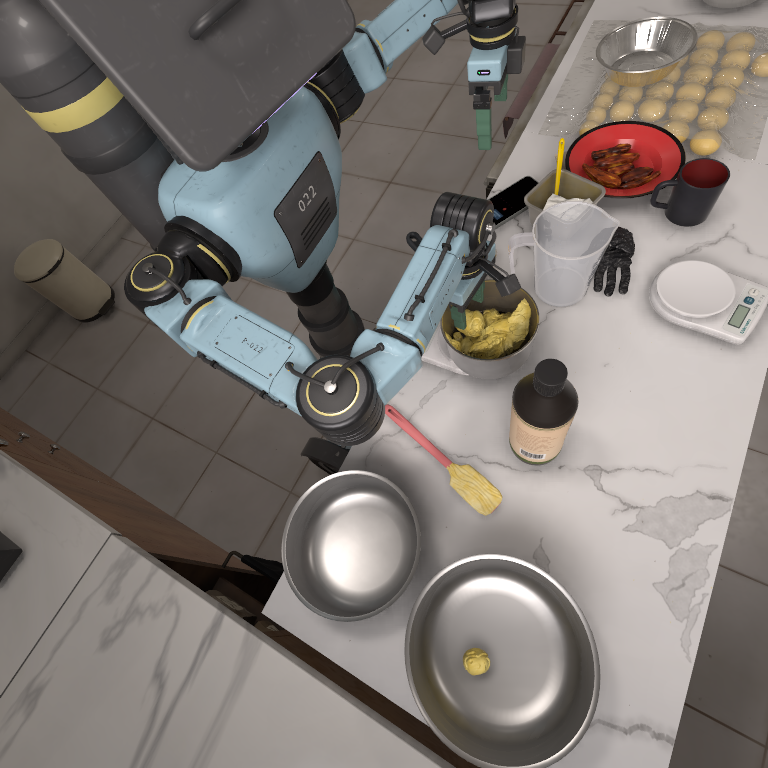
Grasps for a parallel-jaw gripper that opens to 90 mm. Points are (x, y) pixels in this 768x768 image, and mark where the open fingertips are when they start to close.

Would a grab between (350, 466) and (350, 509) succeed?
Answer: Yes

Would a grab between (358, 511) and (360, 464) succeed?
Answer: Yes

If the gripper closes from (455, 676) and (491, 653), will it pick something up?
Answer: No

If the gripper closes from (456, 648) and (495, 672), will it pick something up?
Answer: Yes

